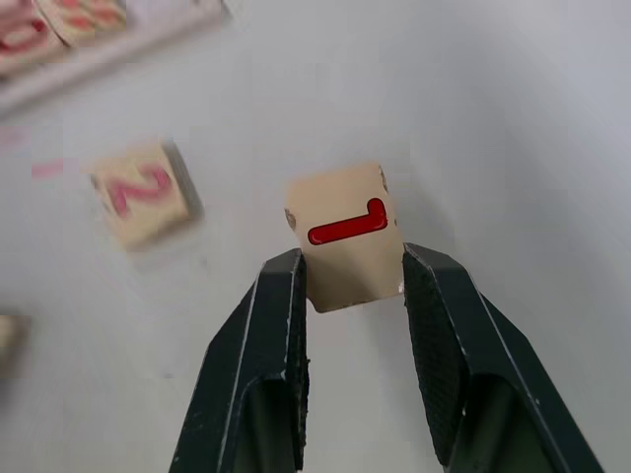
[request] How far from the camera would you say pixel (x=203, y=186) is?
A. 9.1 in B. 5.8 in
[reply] B
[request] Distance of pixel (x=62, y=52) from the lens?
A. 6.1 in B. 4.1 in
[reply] A
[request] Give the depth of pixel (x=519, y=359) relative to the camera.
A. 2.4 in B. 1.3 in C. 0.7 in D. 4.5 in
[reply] A
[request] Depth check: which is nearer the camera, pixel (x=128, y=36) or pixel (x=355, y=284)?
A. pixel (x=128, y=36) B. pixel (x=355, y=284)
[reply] B
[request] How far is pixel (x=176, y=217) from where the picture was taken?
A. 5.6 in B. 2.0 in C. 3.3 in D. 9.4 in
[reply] A
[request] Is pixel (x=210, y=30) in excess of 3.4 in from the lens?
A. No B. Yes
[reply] B
